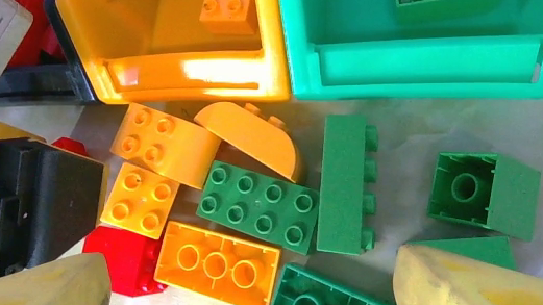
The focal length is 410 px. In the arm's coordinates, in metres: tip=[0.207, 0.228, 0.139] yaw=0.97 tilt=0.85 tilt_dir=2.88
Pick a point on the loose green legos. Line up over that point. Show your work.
Loose green legos: pixel (256, 209)
Spot straight below the gripper: (341, 261)
Offset right in the picture ~ -0.036 m
Offset up in the picture ~ 0.026 m
Picture right, in the arm's axes = (cos(yaw), sin(yaw)) = (cos(0.97), sin(0.97)) = (0.565, 0.825)
Picture up, in the arm's axes = (-sin(yaw), cos(yaw)) = (-0.825, 0.565)
Move = offset right * picture right + offset up * picture up = -0.036 * (0.565, 0.825) + 0.026 * (-0.825, 0.565) = (-0.042, -0.015) m
Goal = tip + move = (0.207, 0.228) + (-0.042, -0.015) = (0.165, 0.213) m
Distance to move = sqrt((-0.042)**2 + (-0.015)**2) = 0.045 m
Lined up before moving (within 0.02 m)? 0.045 >= 0.02, so no
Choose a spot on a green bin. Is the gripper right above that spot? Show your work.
Green bin: pixel (408, 58)
Spot straight below the gripper: (341, 261)
Offset right in the picture ~ 0.046 m
Offset up in the picture ~ 0.085 m
Picture right, in the arm's axes = (cos(yaw), sin(yaw)) = (cos(0.97), sin(0.97)) = (0.565, 0.825)
Picture up, in the arm's axes = (-sin(yaw), cos(yaw)) = (-0.825, 0.565)
Move = offset right * picture right + offset up * picture up = 0.046 * (0.565, 0.825) + 0.085 * (-0.825, 0.565) = (-0.044, 0.086) m
Goal = tip + move = (0.207, 0.228) + (-0.044, 0.086) = (0.163, 0.314) m
Distance to move = sqrt((-0.044)**2 + 0.086**2) = 0.097 m
Lined up (within 0.02 m)? 0.097 >= 0.02, so no
